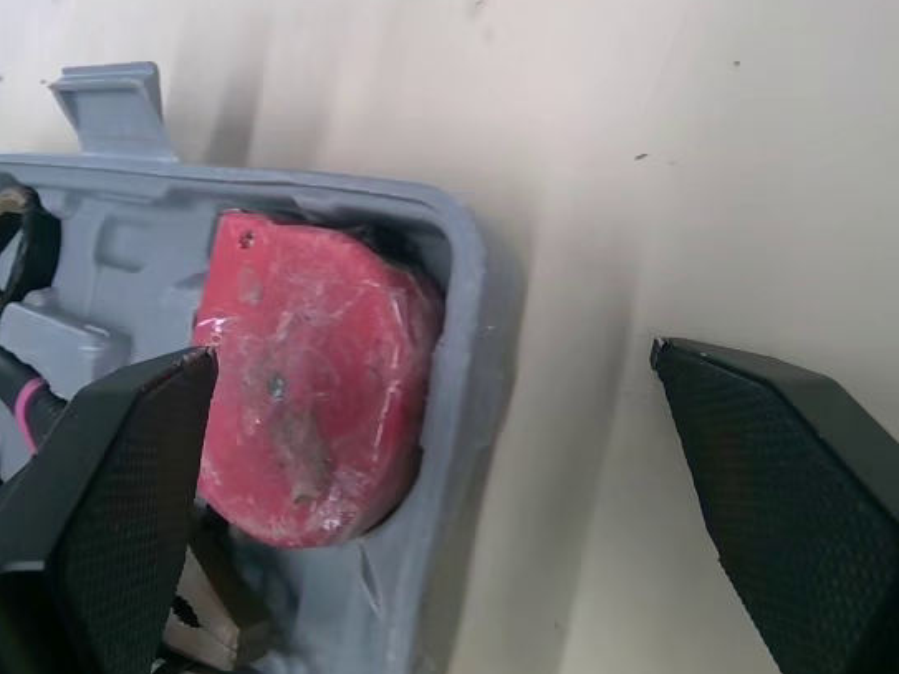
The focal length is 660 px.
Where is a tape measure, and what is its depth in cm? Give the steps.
Pixel: (312, 401)
Edges: (277, 545), (334, 230)
Span in pixels = √((334 - 277)² + (545 - 230)²) = 320 px
Actual span ≈ 5.6 cm
Distance from the camera = focal length · actual span / span in pixels = 660 · 5.6 / 320 = 11.5 cm
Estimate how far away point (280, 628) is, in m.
0.13
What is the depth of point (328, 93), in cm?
14.2
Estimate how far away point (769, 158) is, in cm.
9.2
